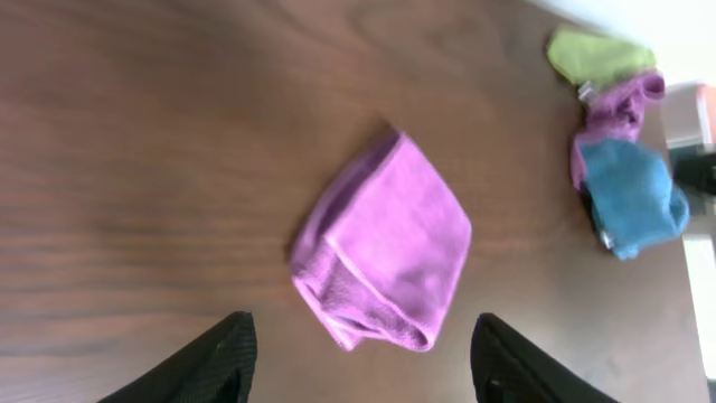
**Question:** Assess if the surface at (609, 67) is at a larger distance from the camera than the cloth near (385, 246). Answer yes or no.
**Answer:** Yes

